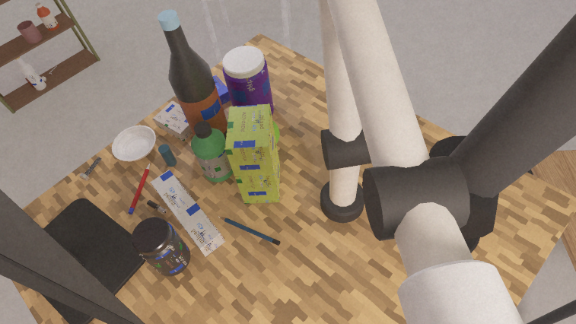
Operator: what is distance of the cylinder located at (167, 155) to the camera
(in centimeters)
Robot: 75.1 cm
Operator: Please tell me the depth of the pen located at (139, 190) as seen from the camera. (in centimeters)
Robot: 74.4 cm
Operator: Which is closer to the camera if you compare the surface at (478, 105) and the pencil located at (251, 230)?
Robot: the pencil located at (251, 230)
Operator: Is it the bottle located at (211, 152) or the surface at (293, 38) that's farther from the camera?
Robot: the surface at (293, 38)
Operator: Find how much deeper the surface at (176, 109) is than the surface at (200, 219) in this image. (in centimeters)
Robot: 17.6 cm
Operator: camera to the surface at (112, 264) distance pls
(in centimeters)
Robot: 65.4 cm
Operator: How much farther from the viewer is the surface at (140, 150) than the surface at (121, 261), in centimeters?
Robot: 15.2 cm
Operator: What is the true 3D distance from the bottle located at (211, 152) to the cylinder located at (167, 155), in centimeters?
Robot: 12.9 cm
